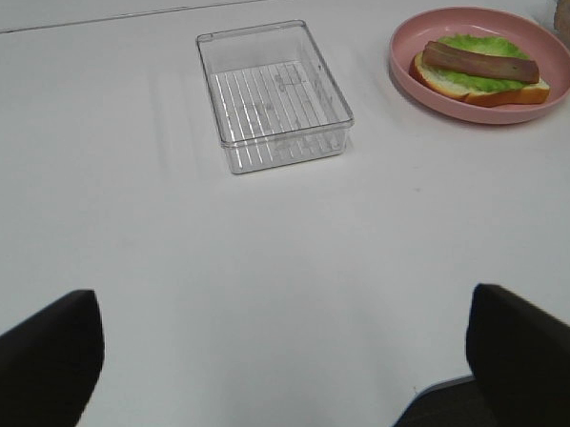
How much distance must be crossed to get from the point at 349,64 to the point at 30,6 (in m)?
0.476

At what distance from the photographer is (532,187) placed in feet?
1.518

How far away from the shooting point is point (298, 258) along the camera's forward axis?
0.415 m

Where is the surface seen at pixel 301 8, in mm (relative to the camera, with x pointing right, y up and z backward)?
(24, 297, -673)

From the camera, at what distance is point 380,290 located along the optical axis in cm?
39.5

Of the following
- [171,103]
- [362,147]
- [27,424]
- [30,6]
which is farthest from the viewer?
[30,6]

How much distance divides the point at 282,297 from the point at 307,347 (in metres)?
0.046

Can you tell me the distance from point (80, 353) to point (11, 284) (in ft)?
1.137

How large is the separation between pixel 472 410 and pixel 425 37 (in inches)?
17.85

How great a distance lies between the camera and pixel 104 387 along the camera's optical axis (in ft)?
1.146

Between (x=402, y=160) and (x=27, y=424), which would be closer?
(x=27, y=424)

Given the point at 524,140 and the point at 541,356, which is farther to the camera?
the point at 524,140

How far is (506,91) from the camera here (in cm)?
50.6

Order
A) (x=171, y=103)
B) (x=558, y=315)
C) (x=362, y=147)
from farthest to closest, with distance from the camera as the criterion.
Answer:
(x=171, y=103) → (x=362, y=147) → (x=558, y=315)

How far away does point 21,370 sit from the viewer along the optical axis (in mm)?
87

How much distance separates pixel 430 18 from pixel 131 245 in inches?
18.45

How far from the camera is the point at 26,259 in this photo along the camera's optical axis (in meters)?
0.417

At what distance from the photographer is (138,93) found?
0.556 m

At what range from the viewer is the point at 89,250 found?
422 mm

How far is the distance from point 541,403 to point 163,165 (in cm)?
43.8

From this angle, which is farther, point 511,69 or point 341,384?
point 511,69

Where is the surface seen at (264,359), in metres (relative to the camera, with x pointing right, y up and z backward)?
(-0.015, -0.110, -0.360)

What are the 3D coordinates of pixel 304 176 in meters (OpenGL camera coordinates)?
(0.020, 0.037, -0.475)
